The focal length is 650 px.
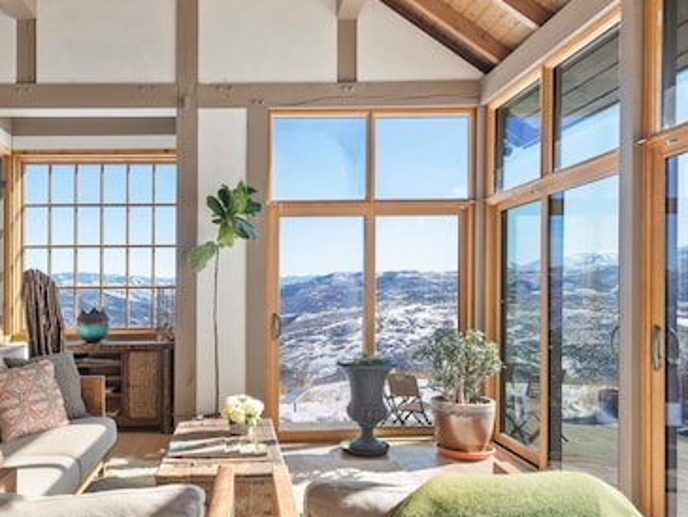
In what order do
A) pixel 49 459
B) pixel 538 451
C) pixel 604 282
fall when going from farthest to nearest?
pixel 538 451
pixel 604 282
pixel 49 459

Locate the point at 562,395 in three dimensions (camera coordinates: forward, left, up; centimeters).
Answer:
(476, -149, -96)

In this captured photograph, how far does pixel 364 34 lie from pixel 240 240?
6.99ft

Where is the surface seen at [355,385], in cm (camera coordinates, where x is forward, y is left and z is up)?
(525, -8, -102)

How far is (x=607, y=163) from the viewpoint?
4.24m

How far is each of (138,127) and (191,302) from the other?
2.01 meters

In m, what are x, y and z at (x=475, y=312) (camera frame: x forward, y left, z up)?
(6.03, -1.14, -0.49)

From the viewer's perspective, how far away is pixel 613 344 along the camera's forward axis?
4149 millimetres

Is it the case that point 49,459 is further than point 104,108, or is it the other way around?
point 104,108

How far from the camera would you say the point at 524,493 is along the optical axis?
1.49 metres

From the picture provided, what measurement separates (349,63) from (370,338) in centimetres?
245

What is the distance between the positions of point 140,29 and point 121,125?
1.06 m

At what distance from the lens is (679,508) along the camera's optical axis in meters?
3.53

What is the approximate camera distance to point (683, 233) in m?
3.57

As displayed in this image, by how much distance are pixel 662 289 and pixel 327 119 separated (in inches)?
129

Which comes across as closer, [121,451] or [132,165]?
[121,451]

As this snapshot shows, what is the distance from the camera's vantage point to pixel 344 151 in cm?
601

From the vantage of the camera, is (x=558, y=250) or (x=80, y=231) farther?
(x=80, y=231)

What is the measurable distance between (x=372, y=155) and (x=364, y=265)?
0.98m

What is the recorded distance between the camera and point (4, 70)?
18.1ft

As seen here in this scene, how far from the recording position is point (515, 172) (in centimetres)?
562

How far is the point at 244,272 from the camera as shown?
5749 millimetres

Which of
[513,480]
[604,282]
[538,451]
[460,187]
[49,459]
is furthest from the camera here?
[460,187]
